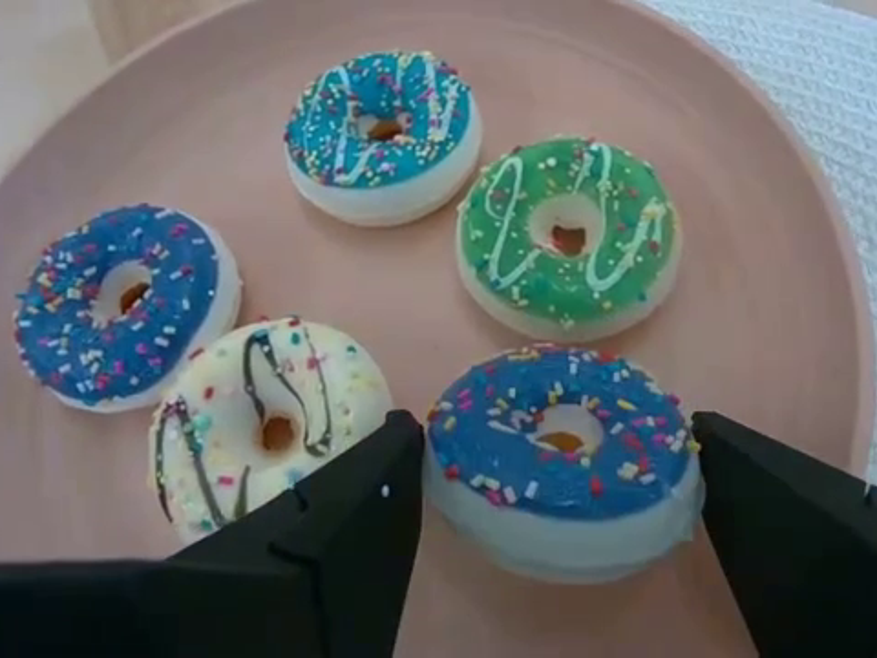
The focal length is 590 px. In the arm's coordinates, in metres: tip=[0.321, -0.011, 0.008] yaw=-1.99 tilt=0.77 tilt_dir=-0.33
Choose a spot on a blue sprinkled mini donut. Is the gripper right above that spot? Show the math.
Blue sprinkled mini donut: pixel (560, 459)
Where the gripper would land: (553, 436)
Offset right in the image ≈ 0.001 m
Offset up in the image ≈ -0.006 m
Image right, in the arm's axes = (cos(yaw), sin(yaw)) = (cos(-1.99), sin(-1.99)) = (-0.407, -0.913)
Image up, in the arm's axes = (-sin(yaw), cos(yaw)) = (0.913, -0.407)
Move = offset right × image right + offset up × image up = 0.001 × (-0.407, -0.913) + (-0.006) × (0.913, -0.407) = (-0.006, 0.002) m
New position = tip + move = (0.321, -0.011) + (-0.006, 0.002) = (0.315, -0.009) m
Distance to move = √((-0.006)² + 0.002²) = 0.006 m
Lined up (within 0.02 m)? 0.006 < 0.02, so yes
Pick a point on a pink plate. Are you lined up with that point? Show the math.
Pink plate: pixel (775, 240)
Where the gripper would land: (553, 436)
Offset right in the image ≈ 0.047 m
Offset up in the image ≈ 0.041 m
Image right, in the arm's axes = (cos(yaw), sin(yaw)) = (cos(-1.99), sin(-1.99)) = (-0.407, -0.913)
Image up, in the arm's axes = (-sin(yaw), cos(yaw)) = (0.913, -0.407)
Move = offset right × image right + offset up × image up = 0.047 × (-0.407, -0.913) + 0.041 × (0.913, -0.407) = (0.018, -0.060) m
New position = tip + move = (0.321, -0.011) + (0.018, -0.060) = (0.339, -0.071) m
Distance to move = √(0.018² + (-0.060)²) = 0.063 m
Lined up (within 0.02 m)? 0.063 ≥ 0.02, so no
